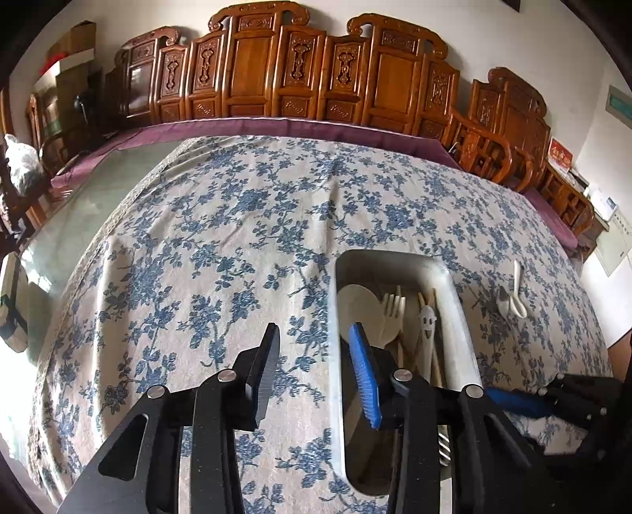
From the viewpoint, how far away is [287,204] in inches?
13.82

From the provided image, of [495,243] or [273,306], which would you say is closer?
[273,306]

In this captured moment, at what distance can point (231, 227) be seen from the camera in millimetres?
309

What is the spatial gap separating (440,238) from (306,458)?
341mm

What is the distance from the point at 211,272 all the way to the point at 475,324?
0.32 m

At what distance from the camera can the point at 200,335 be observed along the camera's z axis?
0.692 feet

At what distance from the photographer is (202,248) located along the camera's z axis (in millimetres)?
279

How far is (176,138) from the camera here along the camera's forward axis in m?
0.80

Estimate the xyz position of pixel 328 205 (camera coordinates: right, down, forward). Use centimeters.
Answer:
(1.9, -9.6, 35.4)

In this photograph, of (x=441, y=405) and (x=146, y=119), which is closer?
(x=441, y=405)

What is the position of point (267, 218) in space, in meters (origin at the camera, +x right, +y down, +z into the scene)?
(-0.067, -0.071, 0.327)

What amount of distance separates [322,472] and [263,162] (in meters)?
0.48

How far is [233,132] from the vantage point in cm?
83.0

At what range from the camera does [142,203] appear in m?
0.33

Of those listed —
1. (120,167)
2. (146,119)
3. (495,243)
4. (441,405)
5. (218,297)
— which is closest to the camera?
(441,405)

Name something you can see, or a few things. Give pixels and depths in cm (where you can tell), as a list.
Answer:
- white soup spoon (516, 293): 28.3 cm
- ghost-faced utensil (427, 320): 21.9 cm
- grey metal tray (454, 301): 20.5 cm
- bare glass tabletop (71, 222)

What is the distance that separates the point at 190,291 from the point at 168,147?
48.0 cm

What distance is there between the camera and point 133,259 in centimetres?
25.5
